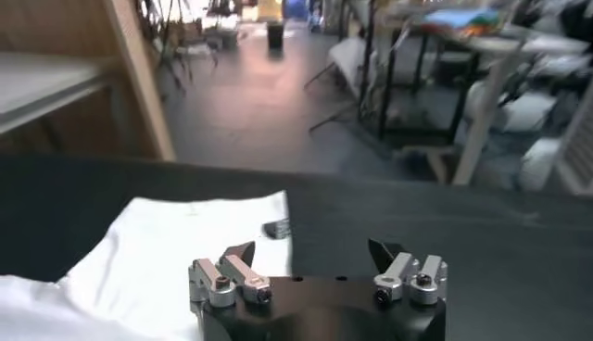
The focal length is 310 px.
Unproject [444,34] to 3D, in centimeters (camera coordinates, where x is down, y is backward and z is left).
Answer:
(-64.4, -138.9, -67.0)

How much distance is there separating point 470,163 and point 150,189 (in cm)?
151.5

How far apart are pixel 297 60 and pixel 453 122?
8.601ft

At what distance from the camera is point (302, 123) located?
97.07 inches

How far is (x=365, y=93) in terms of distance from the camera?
6.875 feet

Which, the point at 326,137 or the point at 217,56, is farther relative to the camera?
the point at 217,56

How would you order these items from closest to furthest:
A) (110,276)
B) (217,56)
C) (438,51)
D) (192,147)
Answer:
(110,276) < (192,147) < (438,51) < (217,56)

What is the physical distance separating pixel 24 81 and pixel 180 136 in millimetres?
1566

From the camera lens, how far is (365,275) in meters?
0.274

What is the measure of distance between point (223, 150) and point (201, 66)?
2276 millimetres

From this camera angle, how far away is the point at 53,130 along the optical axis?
4.294 feet

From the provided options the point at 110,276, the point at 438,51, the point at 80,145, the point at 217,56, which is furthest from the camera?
the point at 217,56

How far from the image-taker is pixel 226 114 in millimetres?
2648

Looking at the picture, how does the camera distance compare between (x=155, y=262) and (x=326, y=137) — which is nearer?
(x=155, y=262)

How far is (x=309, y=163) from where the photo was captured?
196.4 cm

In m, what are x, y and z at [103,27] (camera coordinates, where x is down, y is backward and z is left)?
(-0.534, -1.092, 0.706)

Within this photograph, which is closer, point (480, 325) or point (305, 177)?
point (480, 325)

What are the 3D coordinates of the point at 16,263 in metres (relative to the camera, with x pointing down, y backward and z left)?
(0.083, -0.285, 0.266)

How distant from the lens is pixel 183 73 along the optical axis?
3.605 metres

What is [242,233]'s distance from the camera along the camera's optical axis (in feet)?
1.035

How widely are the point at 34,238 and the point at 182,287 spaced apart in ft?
0.592

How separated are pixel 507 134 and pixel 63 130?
270.1cm

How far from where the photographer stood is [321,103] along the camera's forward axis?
111.30 inches
